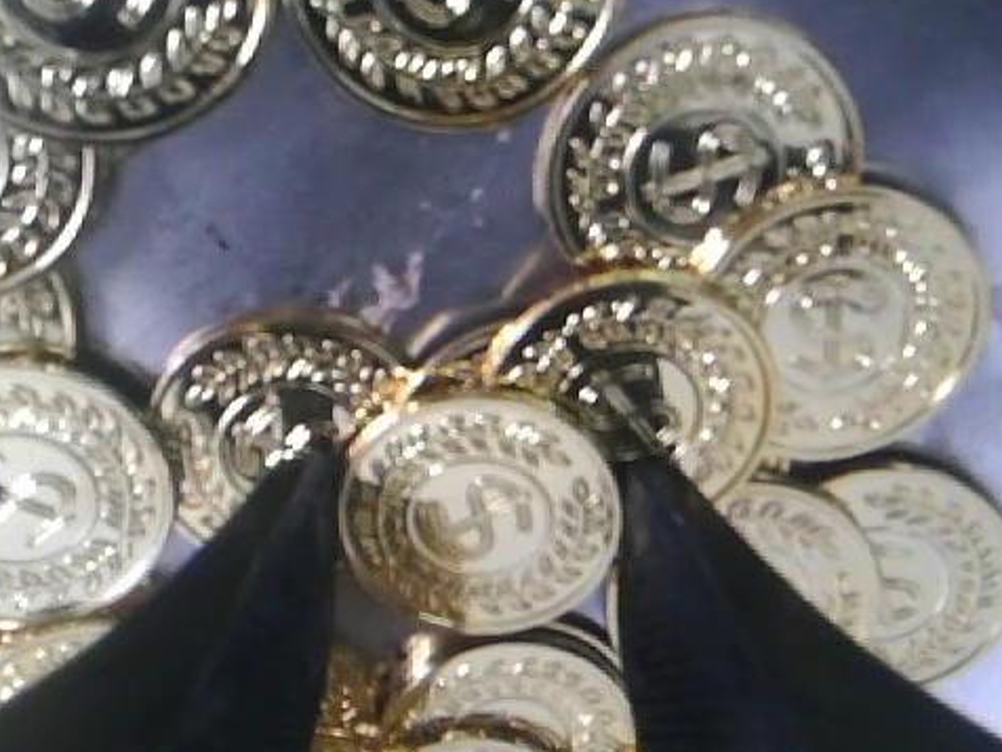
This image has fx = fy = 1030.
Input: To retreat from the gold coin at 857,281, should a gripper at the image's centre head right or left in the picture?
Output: left
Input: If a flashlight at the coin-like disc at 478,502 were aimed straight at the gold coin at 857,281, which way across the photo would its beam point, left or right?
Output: right
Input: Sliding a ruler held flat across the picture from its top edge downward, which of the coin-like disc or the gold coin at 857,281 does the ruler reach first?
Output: the gold coin
